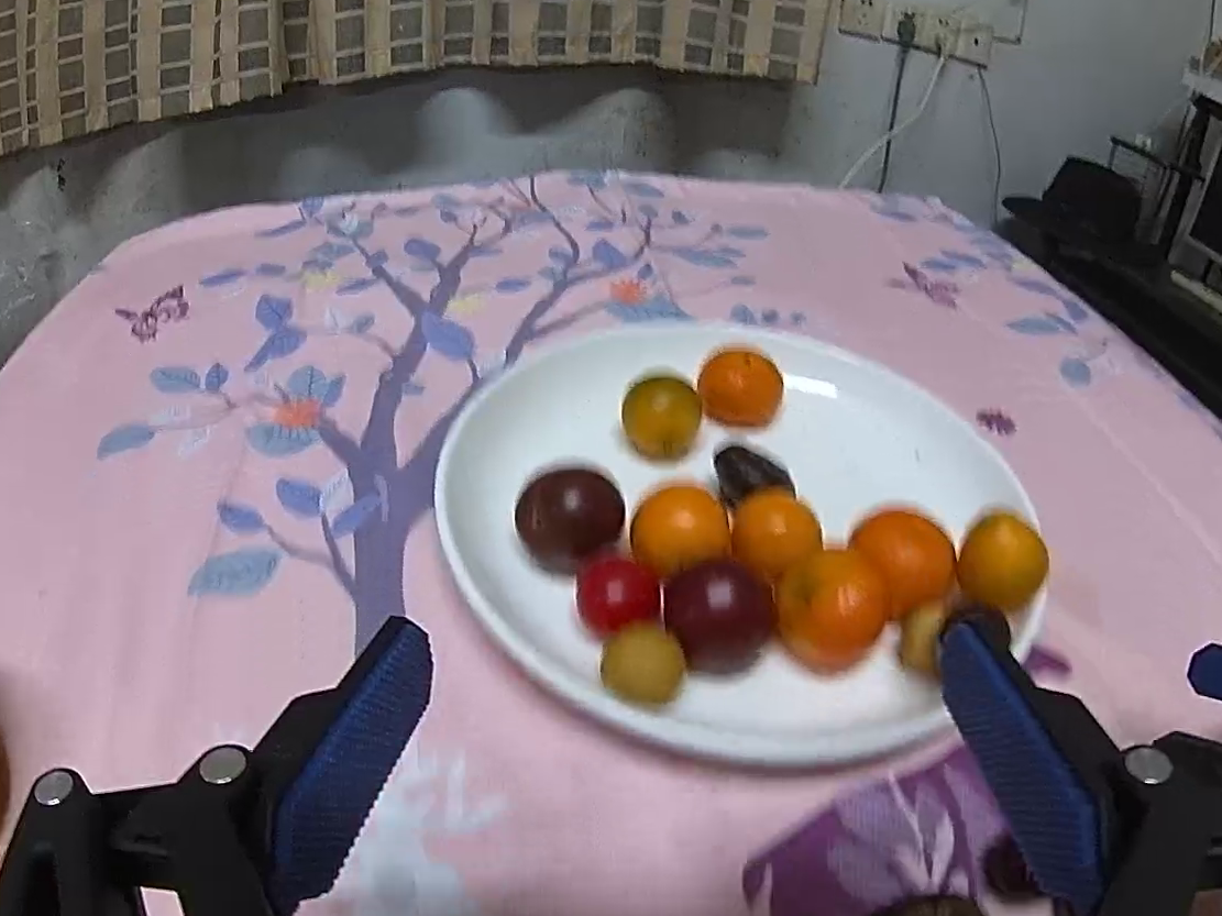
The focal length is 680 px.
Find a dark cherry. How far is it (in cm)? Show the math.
Location: (569, 510)
Edge pixels: (525, 544), (613, 483)
Apparent size = sqrt((613 - 525)^2 + (544 - 483)^2) = 107 px
Real size: about 3.9 cm
Distance from the camera = focal length * real size / apparent size = 680 * 3.9 / 107 = 24.8 cm
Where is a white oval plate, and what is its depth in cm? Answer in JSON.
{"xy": [861, 441], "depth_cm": 35.0}
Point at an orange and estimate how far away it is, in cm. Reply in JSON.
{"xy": [904, 545], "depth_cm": 23.9}
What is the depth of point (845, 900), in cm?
17.0
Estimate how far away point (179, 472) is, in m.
0.268
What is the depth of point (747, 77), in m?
1.005
